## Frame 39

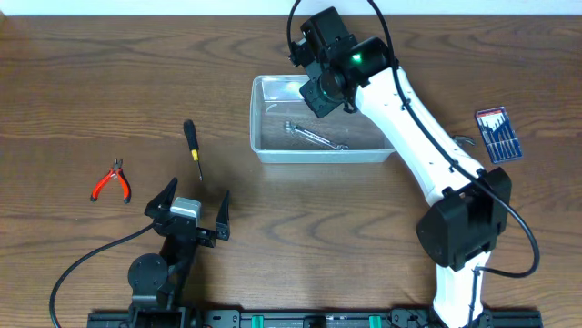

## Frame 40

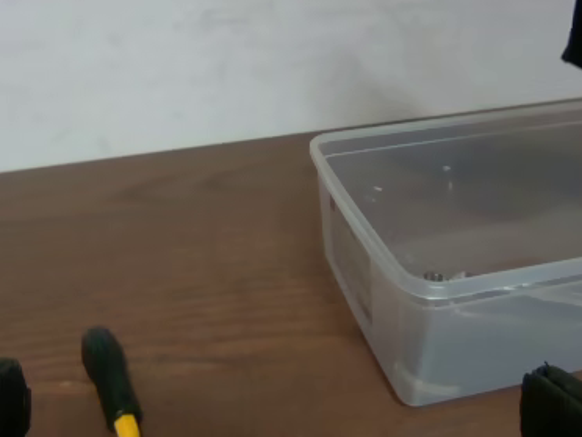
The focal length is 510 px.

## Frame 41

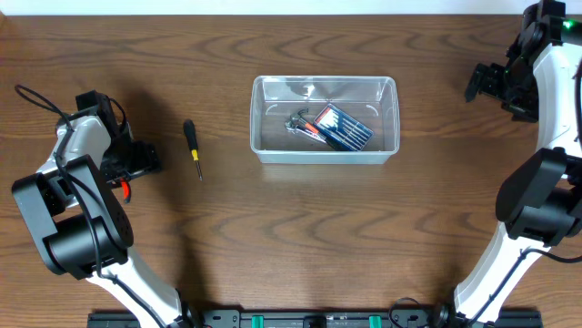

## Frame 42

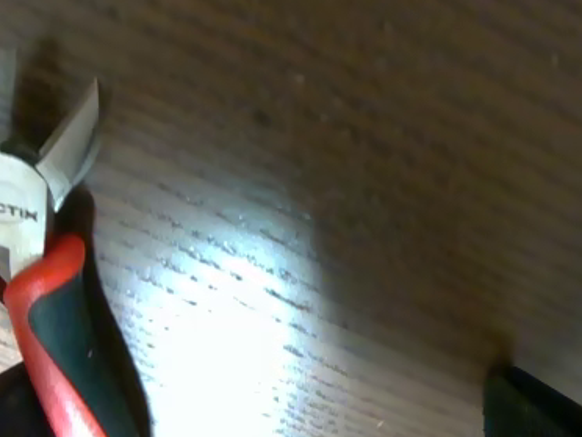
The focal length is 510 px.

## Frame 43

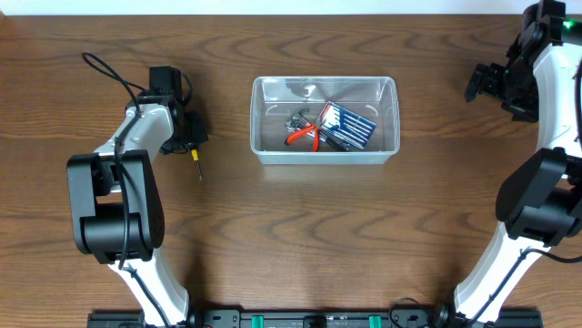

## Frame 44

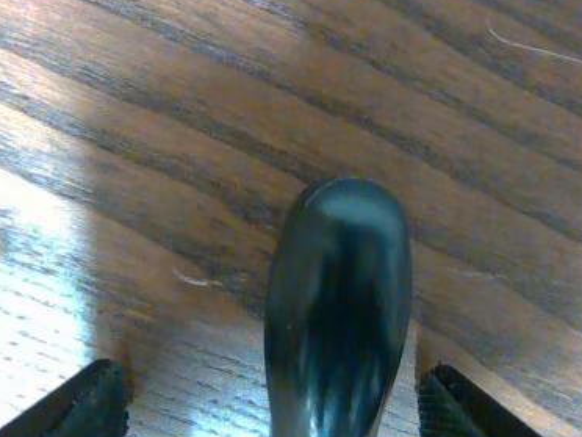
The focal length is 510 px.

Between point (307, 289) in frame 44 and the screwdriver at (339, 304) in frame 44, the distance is 0.2 inches.
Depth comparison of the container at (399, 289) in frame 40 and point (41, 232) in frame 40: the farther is point (41, 232) in frame 40.
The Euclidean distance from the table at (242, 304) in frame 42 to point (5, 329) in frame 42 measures 1.8 inches.
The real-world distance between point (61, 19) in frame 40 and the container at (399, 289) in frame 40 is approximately 17.3 inches.
